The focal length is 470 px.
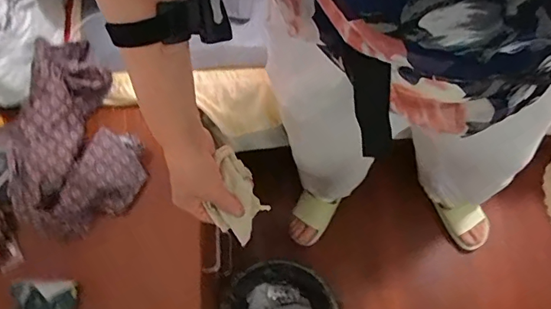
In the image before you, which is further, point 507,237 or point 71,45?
point 507,237

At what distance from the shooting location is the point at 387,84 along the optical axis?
1.351ft

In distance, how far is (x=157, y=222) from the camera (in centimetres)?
92.7

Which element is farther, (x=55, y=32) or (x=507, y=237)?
(x=507, y=237)

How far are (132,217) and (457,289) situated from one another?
2.997 ft

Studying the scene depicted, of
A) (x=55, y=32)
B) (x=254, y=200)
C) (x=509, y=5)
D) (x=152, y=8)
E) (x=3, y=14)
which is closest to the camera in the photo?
(x=509, y=5)

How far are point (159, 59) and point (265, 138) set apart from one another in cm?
66.7

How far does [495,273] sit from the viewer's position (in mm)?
1316

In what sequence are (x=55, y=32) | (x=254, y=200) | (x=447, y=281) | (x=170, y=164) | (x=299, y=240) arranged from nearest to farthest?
(x=170, y=164) → (x=254, y=200) → (x=55, y=32) → (x=299, y=240) → (x=447, y=281)

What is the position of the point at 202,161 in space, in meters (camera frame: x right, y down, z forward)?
(-0.077, 0.008, 0.499)

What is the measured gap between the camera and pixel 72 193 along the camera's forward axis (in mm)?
750

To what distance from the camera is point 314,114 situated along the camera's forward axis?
581 mm

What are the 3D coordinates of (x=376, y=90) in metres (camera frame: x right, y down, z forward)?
(0.091, -0.057, 0.422)

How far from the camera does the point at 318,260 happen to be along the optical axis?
45.62 inches

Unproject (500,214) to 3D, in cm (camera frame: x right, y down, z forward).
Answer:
(65.5, 17.5, 132.6)

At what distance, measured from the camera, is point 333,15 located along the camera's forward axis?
0.349m

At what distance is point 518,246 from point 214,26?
1.225m

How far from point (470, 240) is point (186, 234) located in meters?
0.698

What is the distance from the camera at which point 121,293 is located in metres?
0.897

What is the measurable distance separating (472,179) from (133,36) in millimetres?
709

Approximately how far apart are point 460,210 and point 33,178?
929 millimetres

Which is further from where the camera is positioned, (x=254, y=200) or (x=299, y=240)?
(x=299, y=240)

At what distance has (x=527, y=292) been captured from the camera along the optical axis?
1.332 m
